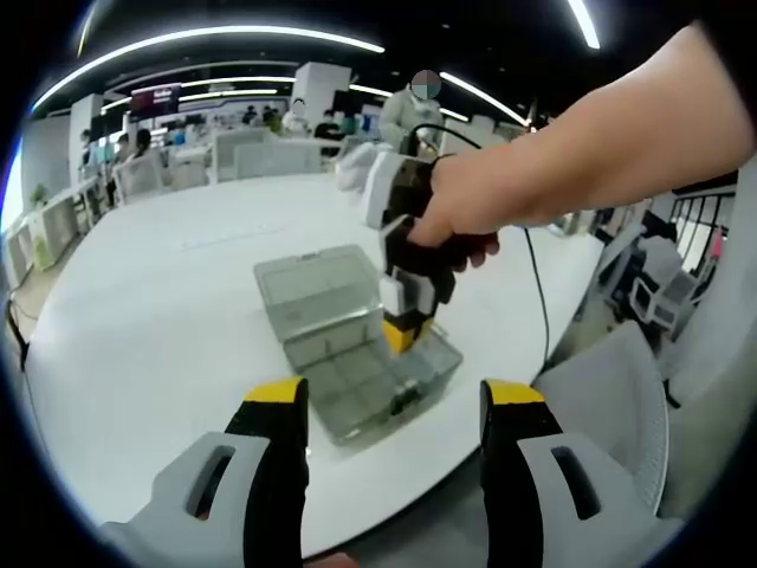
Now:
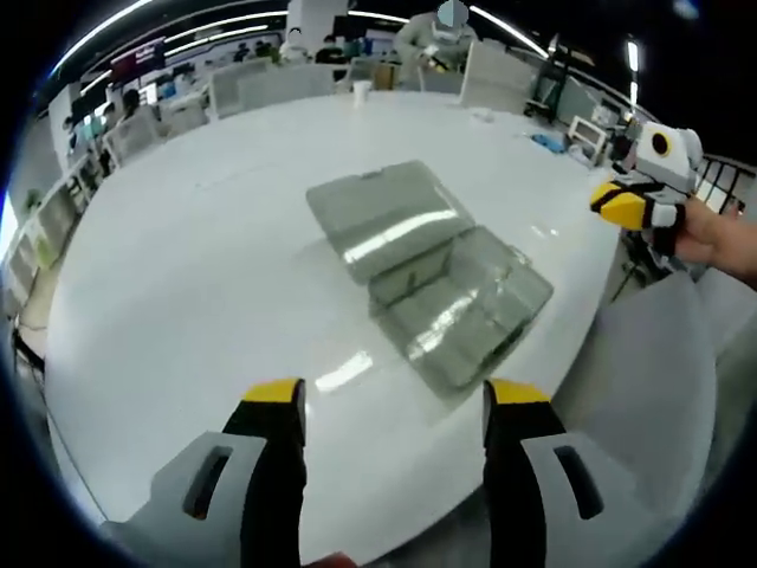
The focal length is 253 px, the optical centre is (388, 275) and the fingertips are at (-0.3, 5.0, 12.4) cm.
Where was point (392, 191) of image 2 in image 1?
[324, 270]
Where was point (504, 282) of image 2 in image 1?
[419, 351]
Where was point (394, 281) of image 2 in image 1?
[309, 344]
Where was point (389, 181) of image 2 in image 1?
[324, 262]
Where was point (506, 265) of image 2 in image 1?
[422, 337]
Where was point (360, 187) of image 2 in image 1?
[297, 266]
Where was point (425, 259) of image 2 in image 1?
[340, 329]
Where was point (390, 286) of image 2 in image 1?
[307, 350]
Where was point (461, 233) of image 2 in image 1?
[379, 308]
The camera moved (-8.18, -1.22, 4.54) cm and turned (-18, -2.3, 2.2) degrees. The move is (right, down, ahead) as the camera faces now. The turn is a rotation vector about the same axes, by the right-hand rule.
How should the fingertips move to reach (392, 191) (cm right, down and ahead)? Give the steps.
Same point in image 1: (324, 270)
Lens distortion: small
Corrected for the turn = (324, 270) rotated by (18, 2.3, -2.2) degrees = (330, 190)
Disparity in x = 330 − 392 = -62 px
Pixels from centre = 330 − 388 = -58 px
Depth = (focal length × move right − pixels from centre × move ahead) / disparity = (253 × (-8.18) − (-58) × 4.54) / (-62) = (-2069.54 − (-263.32)) / (-62) = -1806.22 / (-62) = 29.1 cm
Right of the camera ≈ 0.4 cm
Down from the camera ≈ -10.1 cm
From the fingertips = (right, down, depth) − fingertips = (0.4, -10.1, 29.1) − (-0.3, 5.0, 12.4) = (0.7, -15.1, 16.7) cm
Would closing now pinch that exact spot? no
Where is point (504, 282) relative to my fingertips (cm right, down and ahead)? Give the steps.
Same point in image 1: (419, 351)
Lens distortion: too large to triangulate
Depth by eye ≈ 28.0 cm
Right of the camera ≈ 13.8 cm
Down from the camera ≈ 0.8 cm
From the fingertips = (right, down, depth) − fingertips = (13.8, 0.8, 28.0) − (-0.3, 5.0, 12.4) = (14.1, -4.2, 15.6) cm
Would closing now pinch that exact spot? no
